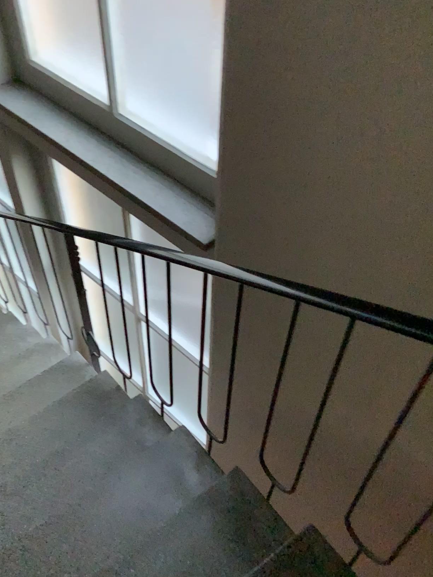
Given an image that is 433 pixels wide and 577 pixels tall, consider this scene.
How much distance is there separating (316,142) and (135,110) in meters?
1.15

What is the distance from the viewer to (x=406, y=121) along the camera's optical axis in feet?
3.88

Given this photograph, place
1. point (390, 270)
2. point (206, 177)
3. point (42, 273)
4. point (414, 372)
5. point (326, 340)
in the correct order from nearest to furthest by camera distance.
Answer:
point (390, 270) < point (414, 372) < point (326, 340) < point (206, 177) < point (42, 273)

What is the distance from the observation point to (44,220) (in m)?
2.87

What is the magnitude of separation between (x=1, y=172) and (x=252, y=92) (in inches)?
85.1

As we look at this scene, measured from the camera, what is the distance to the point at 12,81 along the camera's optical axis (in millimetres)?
2772

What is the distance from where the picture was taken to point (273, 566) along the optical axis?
58.9 inches

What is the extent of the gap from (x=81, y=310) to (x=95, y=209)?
79 centimetres

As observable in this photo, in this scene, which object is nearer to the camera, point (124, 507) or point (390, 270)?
point (390, 270)

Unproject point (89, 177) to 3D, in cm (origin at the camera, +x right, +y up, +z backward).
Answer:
(-57, 49, -252)

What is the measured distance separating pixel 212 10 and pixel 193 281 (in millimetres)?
992

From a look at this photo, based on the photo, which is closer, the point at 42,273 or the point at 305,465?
the point at 305,465

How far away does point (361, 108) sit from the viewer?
1247mm

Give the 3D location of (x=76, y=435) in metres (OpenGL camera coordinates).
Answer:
(-0.59, -0.62, -2.35)

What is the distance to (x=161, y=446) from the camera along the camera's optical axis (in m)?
2.11

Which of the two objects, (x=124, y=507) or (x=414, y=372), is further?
(x=124, y=507)

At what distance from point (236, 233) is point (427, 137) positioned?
2.46 ft

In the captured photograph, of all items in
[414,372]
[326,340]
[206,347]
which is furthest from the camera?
[206,347]

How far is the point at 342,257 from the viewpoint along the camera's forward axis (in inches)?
60.5

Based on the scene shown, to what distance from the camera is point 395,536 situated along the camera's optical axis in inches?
81.5

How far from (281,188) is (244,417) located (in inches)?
46.9

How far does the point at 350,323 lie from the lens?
1641mm

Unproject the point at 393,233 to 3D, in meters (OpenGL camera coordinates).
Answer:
(0.42, 0.13, -1.36)
